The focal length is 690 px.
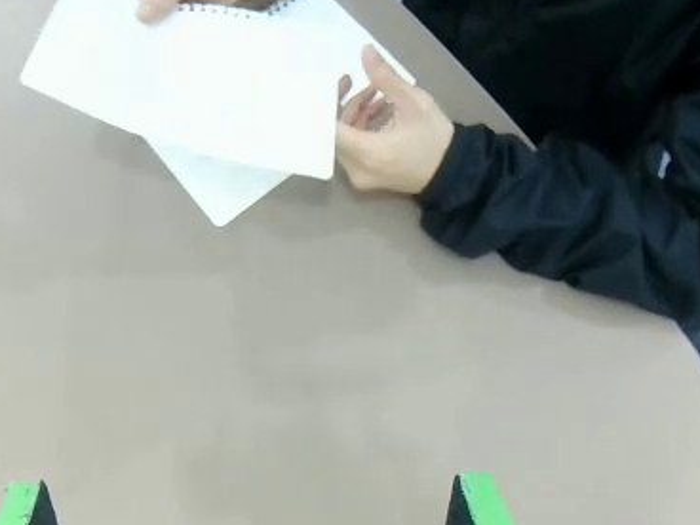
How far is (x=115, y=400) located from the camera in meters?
0.495

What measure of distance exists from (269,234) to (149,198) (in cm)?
10.3

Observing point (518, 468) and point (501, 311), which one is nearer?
point (518, 468)

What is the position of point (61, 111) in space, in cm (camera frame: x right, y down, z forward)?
(-25.0, -13.7, 56.3)

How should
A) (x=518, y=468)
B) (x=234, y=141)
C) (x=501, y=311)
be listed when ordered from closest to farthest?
(x=234, y=141) → (x=518, y=468) → (x=501, y=311)

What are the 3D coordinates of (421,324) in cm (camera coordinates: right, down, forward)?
(5.4, 4.6, 52.0)

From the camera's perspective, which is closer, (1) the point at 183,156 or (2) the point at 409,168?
(2) the point at 409,168

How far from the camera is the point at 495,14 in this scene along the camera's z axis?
578 mm

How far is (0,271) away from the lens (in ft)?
1.709

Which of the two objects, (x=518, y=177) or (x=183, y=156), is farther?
(x=183, y=156)

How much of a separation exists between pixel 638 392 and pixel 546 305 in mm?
103

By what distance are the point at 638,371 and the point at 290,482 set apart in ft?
0.939

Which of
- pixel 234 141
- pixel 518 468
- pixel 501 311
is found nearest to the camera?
pixel 234 141

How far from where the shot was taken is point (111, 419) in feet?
1.611

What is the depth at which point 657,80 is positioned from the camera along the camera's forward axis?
49.3cm

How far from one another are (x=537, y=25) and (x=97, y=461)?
488 millimetres

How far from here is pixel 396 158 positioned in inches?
19.09

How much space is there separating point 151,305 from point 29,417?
132 millimetres

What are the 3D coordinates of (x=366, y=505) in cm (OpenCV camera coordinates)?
(1.3, 17.5, 48.1)

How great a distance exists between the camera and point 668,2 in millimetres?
438

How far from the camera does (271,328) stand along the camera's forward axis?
515mm

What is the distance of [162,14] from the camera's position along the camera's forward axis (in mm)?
461

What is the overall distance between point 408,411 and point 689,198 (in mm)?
268
